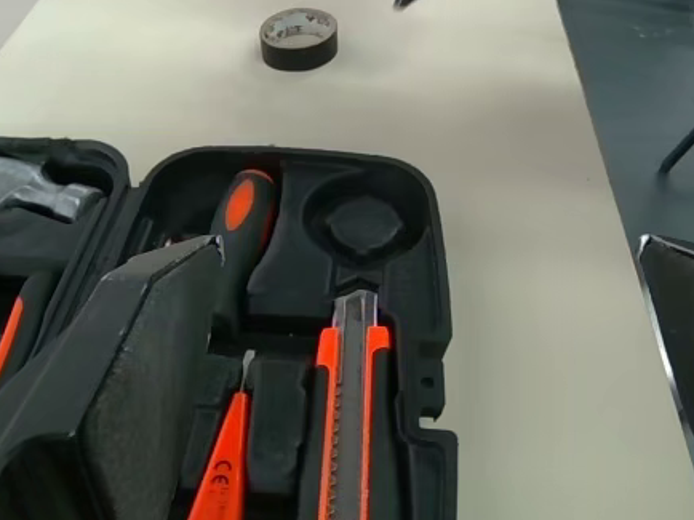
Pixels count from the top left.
Prompt: How much distance separates the camera from the knife at (347,434)? No need to be exact.
Response: About 229 mm from the camera.

Prompt: For this image, determine the depth of the surface at (306,144). No need to be exact.
Response: 351 mm, roughly.

Prompt: i need the depth for the surface at (352,335)
No need to be exact.
Response: It's 257 mm away.

